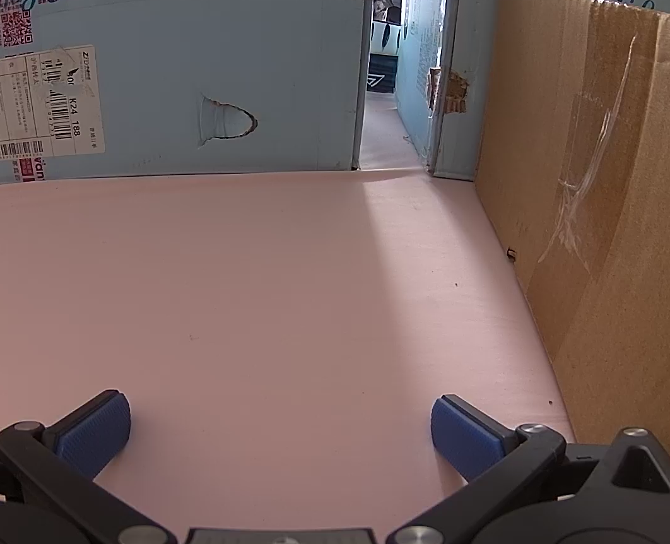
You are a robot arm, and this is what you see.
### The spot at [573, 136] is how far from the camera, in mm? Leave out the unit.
161

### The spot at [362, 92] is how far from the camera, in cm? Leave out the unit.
27.8

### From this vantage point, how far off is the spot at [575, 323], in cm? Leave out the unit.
15.8

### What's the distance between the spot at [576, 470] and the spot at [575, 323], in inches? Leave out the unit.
3.6

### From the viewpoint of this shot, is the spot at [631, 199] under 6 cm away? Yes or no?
no

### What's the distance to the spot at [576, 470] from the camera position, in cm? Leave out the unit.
7.9

